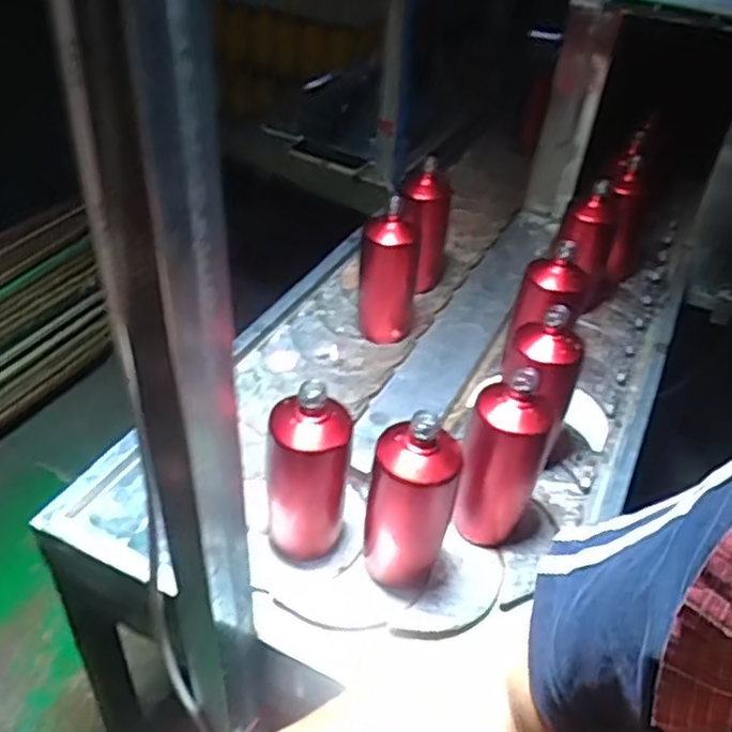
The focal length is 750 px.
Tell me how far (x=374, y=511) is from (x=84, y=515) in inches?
12.32

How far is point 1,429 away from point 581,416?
4.091ft

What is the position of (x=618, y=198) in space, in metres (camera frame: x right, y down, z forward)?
(0.392, -0.261, 1.163)

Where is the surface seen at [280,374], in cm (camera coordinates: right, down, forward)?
(-11.4, 1.1, 100.3)

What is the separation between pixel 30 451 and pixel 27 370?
0.205m

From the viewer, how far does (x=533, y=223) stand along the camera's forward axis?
4.647ft

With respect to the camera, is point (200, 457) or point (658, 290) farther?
point (658, 290)

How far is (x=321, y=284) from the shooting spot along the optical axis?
1179 mm

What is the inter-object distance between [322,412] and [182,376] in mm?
274

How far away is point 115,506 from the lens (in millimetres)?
804

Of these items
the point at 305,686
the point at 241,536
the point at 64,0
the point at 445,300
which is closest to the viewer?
the point at 64,0

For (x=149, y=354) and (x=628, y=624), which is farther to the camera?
(x=149, y=354)

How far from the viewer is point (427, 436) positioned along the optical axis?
0.662 m

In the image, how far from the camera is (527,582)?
76.5 cm

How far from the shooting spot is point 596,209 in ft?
3.603

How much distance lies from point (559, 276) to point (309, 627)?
0.517 meters

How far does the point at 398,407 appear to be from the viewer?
37.25 inches

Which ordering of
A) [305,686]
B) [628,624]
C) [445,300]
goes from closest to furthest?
[628,624] → [305,686] → [445,300]

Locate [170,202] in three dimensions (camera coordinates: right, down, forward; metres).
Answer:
(-0.096, -0.081, 0.369)

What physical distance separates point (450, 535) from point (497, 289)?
53.1 centimetres

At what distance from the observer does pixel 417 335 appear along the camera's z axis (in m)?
1.102

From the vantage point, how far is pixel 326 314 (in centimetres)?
112.6

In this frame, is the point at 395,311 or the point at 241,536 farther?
the point at 395,311
